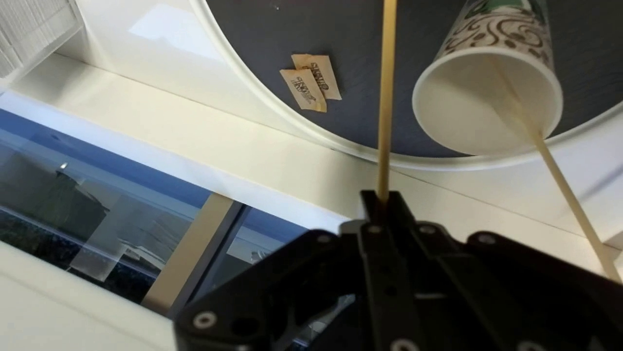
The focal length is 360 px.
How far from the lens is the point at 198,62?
1.679 feet

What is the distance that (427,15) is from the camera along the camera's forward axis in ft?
1.026

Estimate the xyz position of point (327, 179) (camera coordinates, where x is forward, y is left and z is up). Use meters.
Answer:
(0.542, -0.021, -0.003)

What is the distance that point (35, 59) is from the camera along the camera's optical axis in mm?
508

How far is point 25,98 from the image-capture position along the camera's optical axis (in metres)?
0.610

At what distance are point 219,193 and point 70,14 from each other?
1.130ft

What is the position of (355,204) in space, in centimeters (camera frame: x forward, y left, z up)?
(52.4, -6.1, -4.1)

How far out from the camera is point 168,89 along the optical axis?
1.977ft

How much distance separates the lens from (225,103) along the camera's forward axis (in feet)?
1.864

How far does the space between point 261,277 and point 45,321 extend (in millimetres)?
565

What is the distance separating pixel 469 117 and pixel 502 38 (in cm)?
7.5

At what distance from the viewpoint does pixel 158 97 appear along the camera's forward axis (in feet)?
1.985

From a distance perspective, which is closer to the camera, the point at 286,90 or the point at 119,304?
the point at 286,90

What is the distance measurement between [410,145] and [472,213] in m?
0.158

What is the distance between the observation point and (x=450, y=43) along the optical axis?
0.228 meters

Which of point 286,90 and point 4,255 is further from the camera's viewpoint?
point 4,255

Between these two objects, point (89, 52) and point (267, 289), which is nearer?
point (267, 289)

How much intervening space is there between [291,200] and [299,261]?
43.2 cm

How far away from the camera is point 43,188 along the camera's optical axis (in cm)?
112.6

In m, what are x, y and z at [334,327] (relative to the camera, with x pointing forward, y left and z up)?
(0.086, -0.005, -0.036)

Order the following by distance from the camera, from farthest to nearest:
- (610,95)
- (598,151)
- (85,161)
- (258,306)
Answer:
(85,161), (598,151), (610,95), (258,306)

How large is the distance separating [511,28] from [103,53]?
0.609 meters

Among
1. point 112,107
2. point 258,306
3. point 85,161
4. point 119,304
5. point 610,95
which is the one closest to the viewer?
point 258,306
